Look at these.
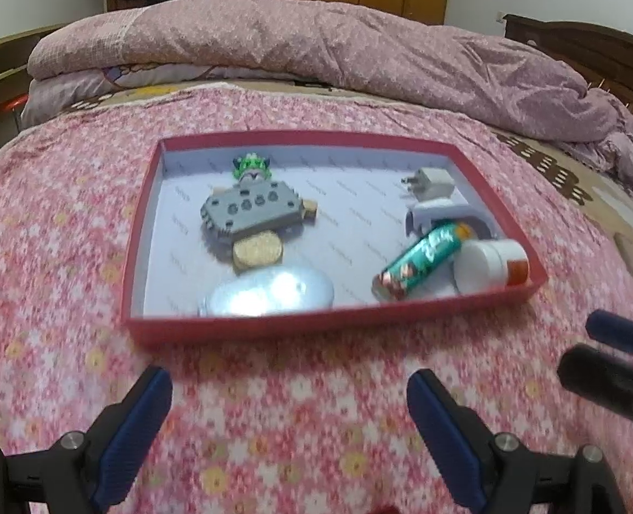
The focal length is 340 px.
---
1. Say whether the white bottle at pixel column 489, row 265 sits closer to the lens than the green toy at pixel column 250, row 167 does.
yes
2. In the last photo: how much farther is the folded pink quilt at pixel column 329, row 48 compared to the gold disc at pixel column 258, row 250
425 millimeters
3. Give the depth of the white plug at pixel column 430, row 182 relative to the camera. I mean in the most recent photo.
264 millimeters
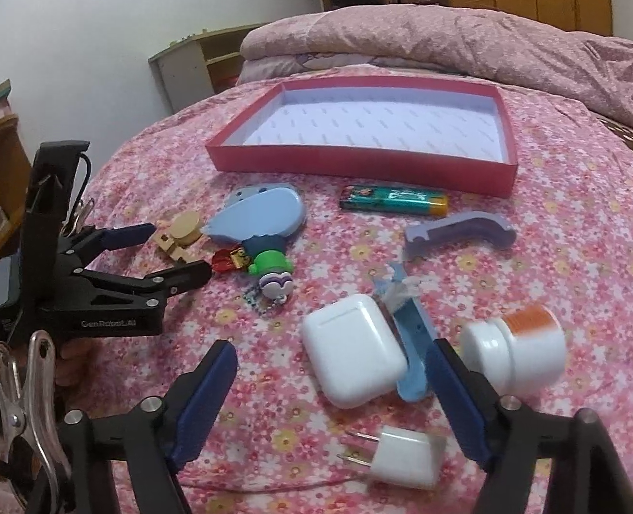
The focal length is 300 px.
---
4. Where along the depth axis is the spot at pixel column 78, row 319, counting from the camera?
118 millimeters
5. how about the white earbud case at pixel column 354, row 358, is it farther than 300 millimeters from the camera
no
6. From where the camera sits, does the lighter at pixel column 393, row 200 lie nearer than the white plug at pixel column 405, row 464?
no
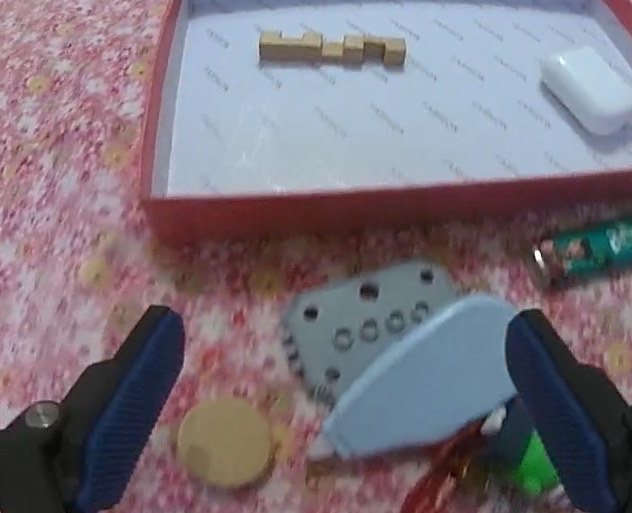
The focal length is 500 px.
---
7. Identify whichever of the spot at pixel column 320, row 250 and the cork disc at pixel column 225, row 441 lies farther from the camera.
the spot at pixel column 320, row 250
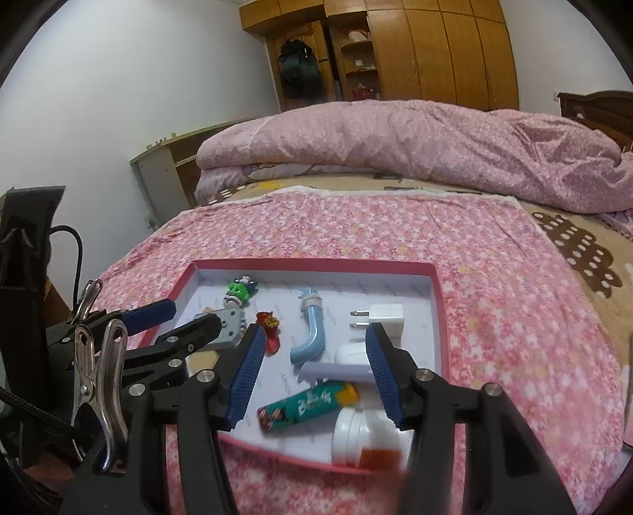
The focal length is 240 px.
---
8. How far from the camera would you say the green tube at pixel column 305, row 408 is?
146 millimeters
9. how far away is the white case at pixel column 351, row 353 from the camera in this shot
171 millimeters
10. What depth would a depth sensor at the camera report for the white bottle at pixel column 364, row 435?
111 millimeters
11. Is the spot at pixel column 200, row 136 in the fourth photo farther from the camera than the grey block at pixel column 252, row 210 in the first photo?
yes
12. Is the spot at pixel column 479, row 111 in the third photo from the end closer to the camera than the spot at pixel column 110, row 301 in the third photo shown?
no
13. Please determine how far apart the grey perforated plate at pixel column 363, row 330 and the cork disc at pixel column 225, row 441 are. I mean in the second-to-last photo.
61 millimeters
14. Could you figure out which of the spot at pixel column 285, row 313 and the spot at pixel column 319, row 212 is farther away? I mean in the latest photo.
the spot at pixel column 319, row 212
